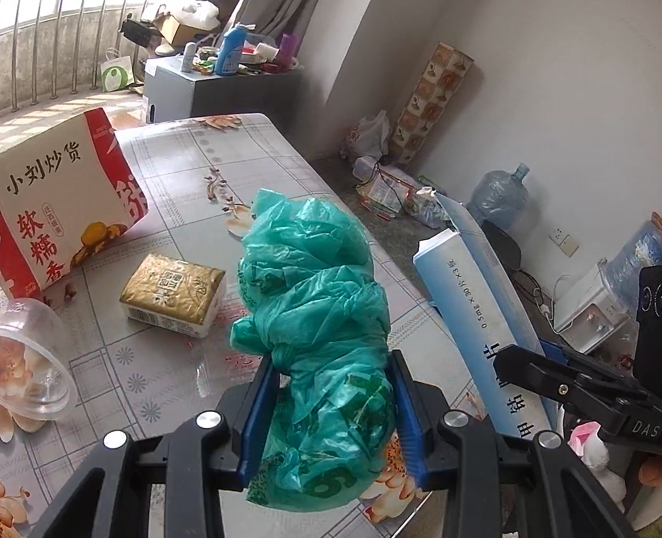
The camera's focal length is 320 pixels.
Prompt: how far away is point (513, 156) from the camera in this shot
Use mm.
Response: Around 1405 mm.

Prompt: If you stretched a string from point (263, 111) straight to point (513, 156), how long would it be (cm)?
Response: Around 123.6 cm, point to point.

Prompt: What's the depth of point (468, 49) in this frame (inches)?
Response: Looks like 51.0 in.

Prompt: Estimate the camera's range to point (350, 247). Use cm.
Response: Its depth is about 11.1 cm.

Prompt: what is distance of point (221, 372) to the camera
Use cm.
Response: Point (221, 372) sits about 21.9 cm away.

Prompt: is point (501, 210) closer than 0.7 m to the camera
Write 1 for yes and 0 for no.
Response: 0

